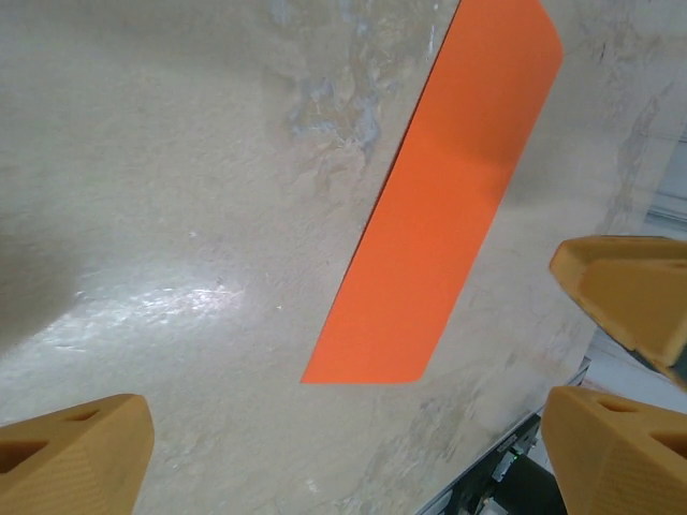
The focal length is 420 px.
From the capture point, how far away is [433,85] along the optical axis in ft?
0.555

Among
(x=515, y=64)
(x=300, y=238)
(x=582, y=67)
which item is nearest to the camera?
(x=300, y=238)

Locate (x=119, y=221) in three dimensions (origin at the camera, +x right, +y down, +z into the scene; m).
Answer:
(-0.056, -0.009, 0.106)

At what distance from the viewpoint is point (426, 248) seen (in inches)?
8.31

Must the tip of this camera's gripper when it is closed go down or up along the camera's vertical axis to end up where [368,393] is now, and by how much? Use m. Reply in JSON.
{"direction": "down", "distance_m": 0.041}

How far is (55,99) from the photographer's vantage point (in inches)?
3.47

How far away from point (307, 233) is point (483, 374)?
10.12 inches

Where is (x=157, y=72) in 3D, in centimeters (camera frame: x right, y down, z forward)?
(-4.4, -4.4, 9.9)

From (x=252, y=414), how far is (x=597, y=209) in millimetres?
375

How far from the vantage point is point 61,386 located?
0.112m

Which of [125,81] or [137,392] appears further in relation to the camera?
[137,392]

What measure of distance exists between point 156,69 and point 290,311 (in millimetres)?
94

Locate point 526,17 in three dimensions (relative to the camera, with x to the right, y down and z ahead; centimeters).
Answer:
(8.9, -11.2, 19.6)

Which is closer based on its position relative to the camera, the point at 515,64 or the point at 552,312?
the point at 515,64

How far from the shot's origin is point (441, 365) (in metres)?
0.278

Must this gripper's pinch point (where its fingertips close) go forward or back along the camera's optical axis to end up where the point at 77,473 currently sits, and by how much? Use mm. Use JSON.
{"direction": "back", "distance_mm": 23}

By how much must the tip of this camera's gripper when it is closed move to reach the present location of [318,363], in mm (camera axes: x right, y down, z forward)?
(-10, 14, 92)

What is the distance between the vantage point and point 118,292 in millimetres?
113

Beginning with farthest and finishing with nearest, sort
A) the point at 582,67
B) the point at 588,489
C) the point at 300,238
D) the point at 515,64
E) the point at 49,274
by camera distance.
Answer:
the point at 582,67 → the point at 515,64 → the point at 300,238 → the point at 49,274 → the point at 588,489

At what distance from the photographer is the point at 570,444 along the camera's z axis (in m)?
0.083

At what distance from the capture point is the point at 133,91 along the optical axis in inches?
3.84

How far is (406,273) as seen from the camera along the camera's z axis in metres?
0.207

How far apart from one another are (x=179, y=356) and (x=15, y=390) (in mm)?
43

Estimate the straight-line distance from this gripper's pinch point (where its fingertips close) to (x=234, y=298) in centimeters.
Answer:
6.2

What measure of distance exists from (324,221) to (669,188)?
637mm

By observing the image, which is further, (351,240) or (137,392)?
(351,240)

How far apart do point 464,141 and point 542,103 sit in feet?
0.257
